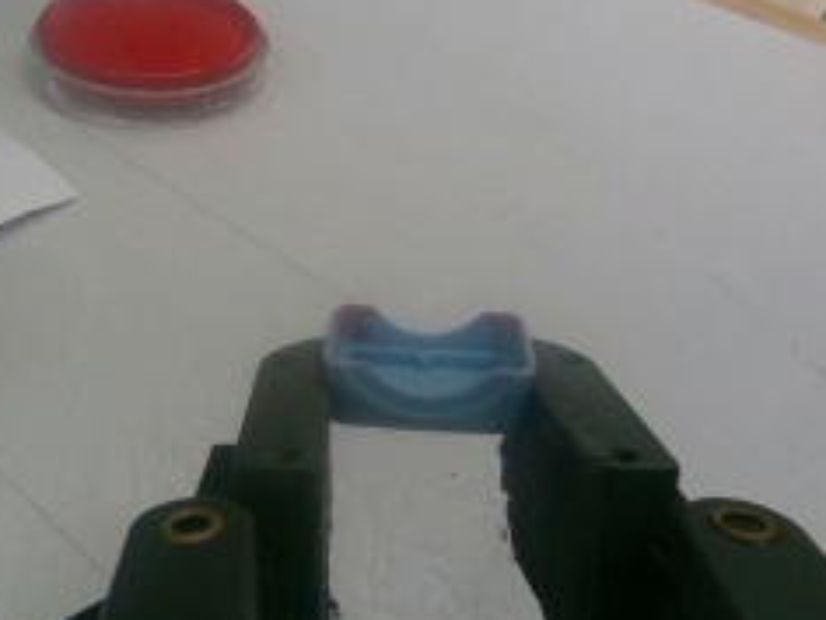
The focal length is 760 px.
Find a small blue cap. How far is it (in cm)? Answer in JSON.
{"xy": [425, 373], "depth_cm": 8.2}
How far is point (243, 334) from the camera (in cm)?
18.8
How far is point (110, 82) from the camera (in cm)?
23.9
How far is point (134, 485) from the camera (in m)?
0.16
